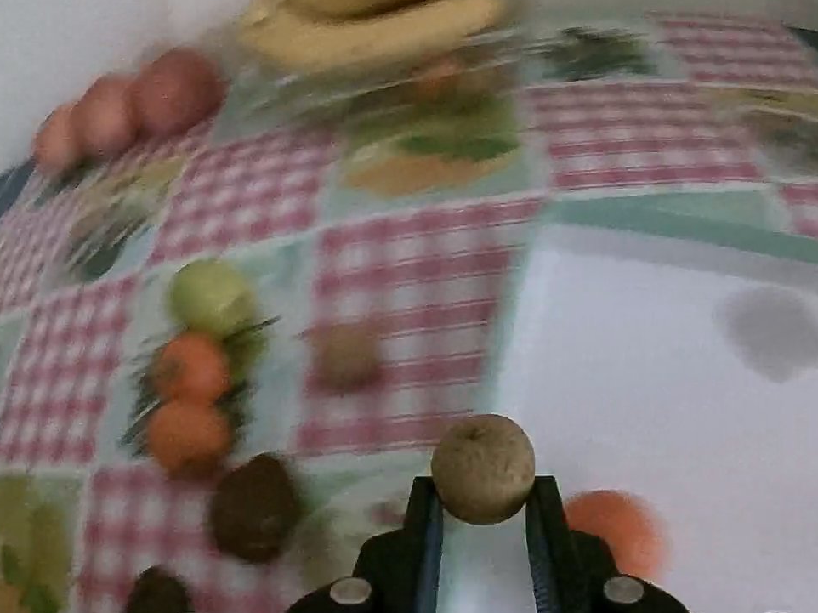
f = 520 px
Query: Teleop here, how wide is the small brown kiwi at x=482, y=467 so I can set the jaws, in mm?
Result: 23 mm
Query: When you look at this photo, can you tell me which of the two, the white tray at x=785, y=394 or the small brown kiwi at x=482, y=467, is positioned farther away from the camera that took it?
Result: The white tray
